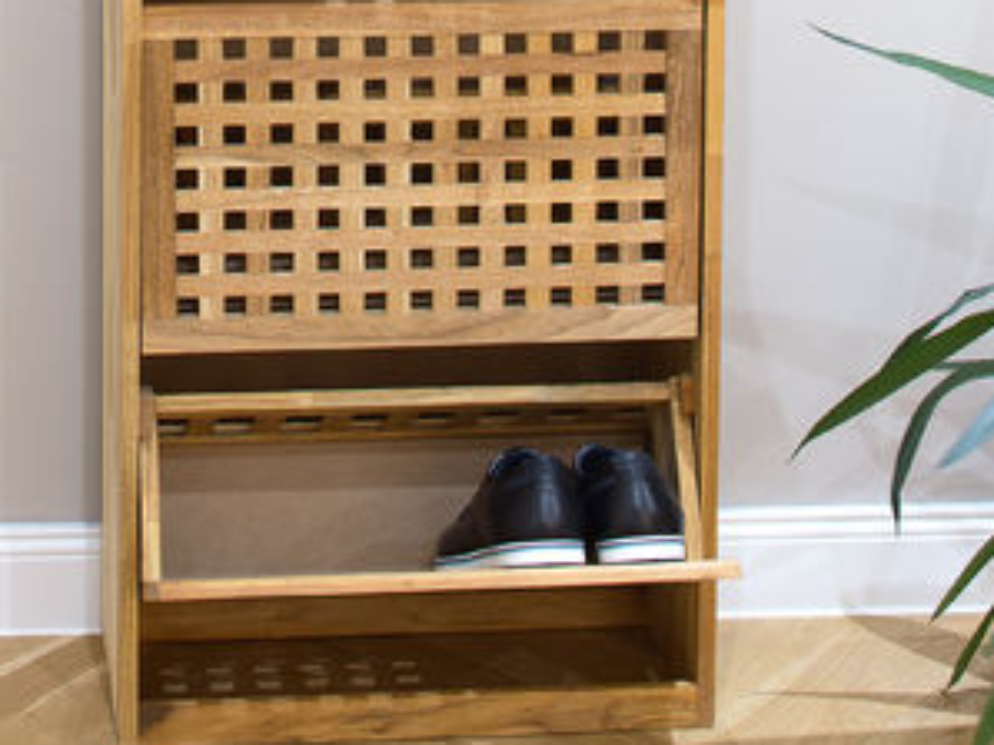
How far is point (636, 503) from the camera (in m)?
2.248
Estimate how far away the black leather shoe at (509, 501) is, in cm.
227.1
